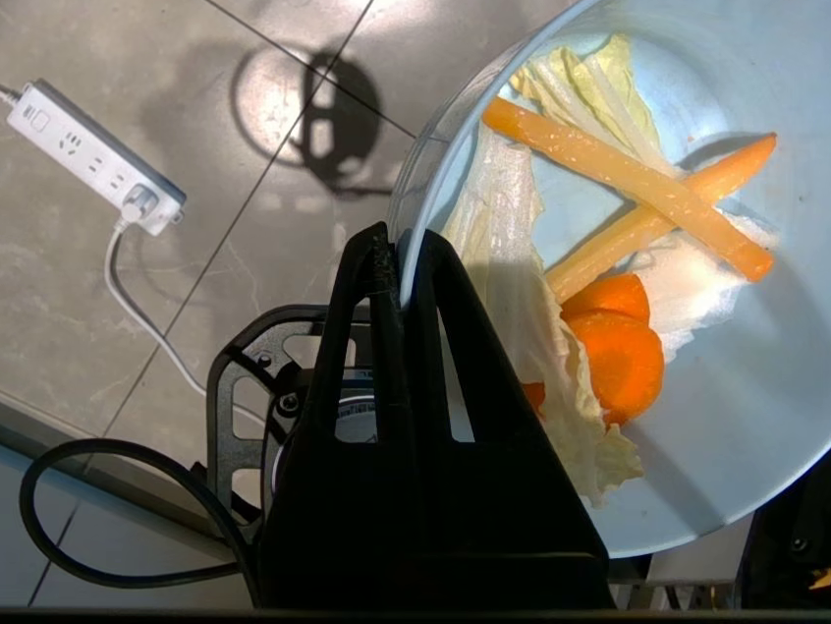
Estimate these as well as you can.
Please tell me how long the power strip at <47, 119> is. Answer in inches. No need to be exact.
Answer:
About 9 in.
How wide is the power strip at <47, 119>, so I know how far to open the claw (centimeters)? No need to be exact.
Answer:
About 6 cm.
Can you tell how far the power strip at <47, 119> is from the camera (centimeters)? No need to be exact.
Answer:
About 71 cm.
